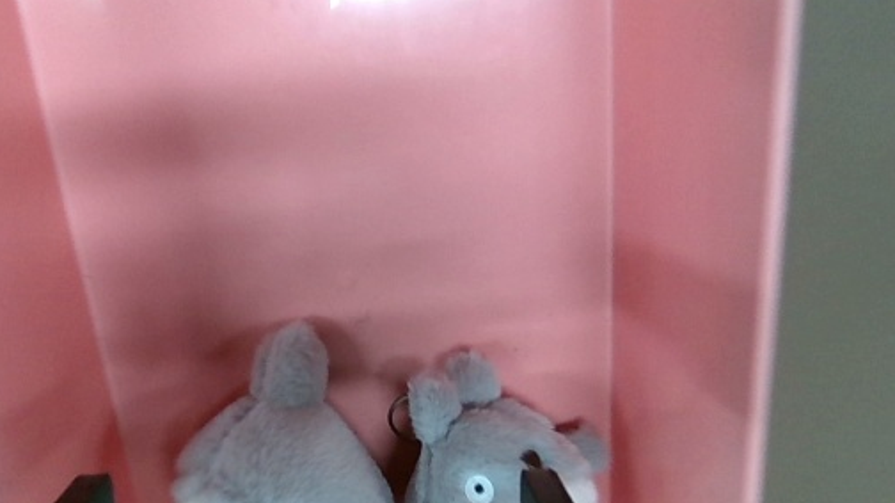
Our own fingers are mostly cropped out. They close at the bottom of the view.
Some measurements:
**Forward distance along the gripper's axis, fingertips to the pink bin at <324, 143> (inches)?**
4.4 inches

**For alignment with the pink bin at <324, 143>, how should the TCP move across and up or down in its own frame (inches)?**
left 0.1 inches, up 3.2 inches

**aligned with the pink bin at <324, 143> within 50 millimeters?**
no

